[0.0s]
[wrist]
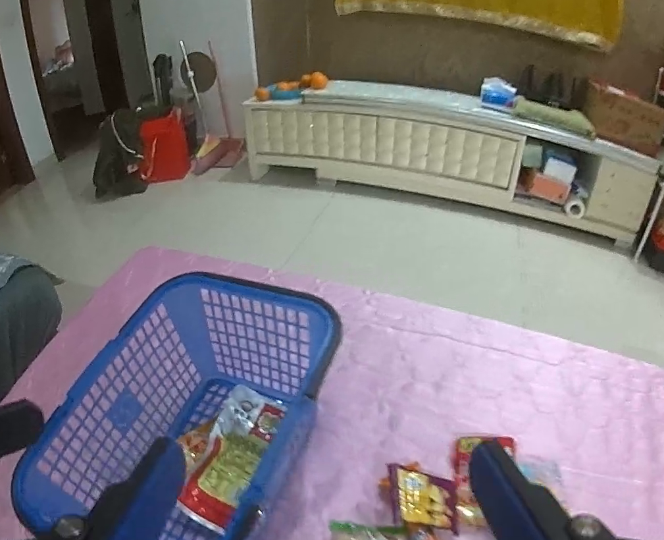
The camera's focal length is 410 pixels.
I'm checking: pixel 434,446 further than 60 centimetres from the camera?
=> No
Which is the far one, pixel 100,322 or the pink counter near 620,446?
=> Pixel 100,322
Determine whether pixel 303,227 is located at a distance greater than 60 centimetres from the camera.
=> Yes
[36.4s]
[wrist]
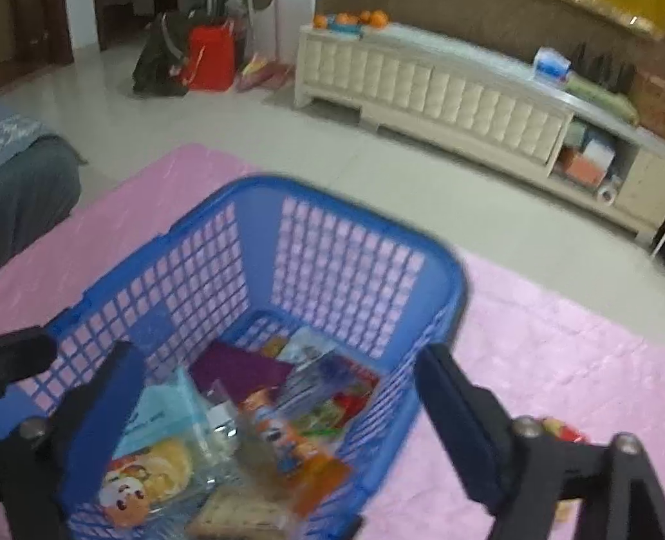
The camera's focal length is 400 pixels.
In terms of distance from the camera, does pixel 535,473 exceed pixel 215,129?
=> No
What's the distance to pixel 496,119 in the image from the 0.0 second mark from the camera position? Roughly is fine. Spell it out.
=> One hundred twenty-two centimetres
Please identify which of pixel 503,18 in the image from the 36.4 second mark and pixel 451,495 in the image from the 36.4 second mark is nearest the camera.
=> Pixel 451,495 in the image from the 36.4 second mark
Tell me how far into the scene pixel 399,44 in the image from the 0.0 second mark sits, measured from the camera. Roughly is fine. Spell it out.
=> One hundred forty-two centimetres
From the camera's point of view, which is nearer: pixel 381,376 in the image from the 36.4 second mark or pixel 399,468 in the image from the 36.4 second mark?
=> Pixel 399,468 in the image from the 36.4 second mark
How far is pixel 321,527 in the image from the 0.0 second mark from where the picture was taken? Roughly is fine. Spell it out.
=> Twenty-six centimetres
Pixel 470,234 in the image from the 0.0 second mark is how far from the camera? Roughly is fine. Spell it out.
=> One hundred thirty-one centimetres
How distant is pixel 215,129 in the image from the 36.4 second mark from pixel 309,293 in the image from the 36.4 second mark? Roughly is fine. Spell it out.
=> One hundred twenty-three centimetres
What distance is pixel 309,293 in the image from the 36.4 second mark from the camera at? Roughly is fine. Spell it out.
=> Thirty centimetres
